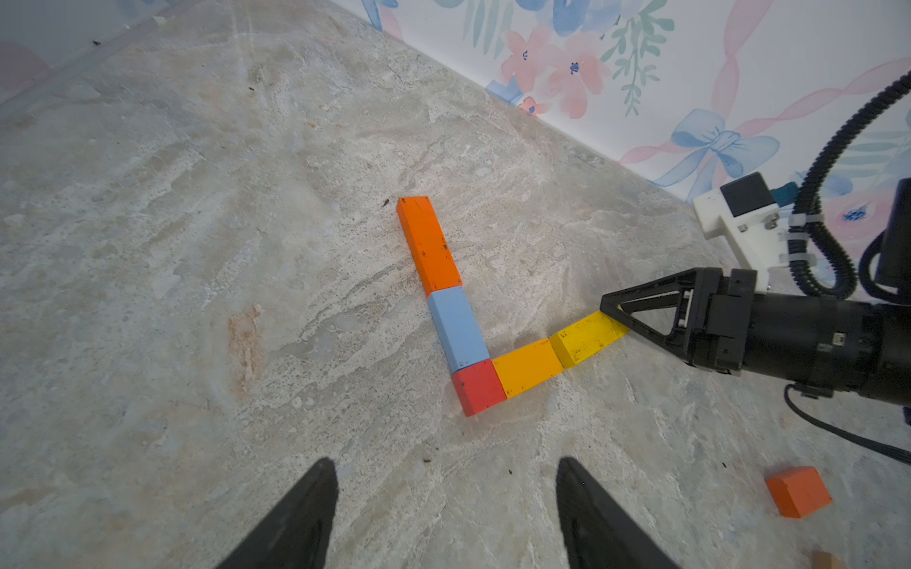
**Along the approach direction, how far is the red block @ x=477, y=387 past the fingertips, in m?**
0.11 metres

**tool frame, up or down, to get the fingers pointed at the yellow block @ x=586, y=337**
Down

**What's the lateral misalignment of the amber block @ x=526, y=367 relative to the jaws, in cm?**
Right: 6 centimetres

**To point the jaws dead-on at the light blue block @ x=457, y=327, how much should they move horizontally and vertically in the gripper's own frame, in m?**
Right: 0.01 metres and down: 0.05 metres

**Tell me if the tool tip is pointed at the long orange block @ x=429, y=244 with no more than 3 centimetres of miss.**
Yes

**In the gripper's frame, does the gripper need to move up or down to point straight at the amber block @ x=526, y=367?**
Down

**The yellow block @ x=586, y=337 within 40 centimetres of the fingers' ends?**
Yes

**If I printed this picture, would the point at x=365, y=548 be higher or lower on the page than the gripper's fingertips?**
Lower

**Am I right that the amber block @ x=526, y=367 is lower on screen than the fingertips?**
No

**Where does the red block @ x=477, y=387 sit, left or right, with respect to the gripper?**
Right

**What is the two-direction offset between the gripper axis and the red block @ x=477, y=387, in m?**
Right: 0.02 metres and down: 0.07 metres

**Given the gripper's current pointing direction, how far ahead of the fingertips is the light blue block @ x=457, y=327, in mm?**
144 millimetres

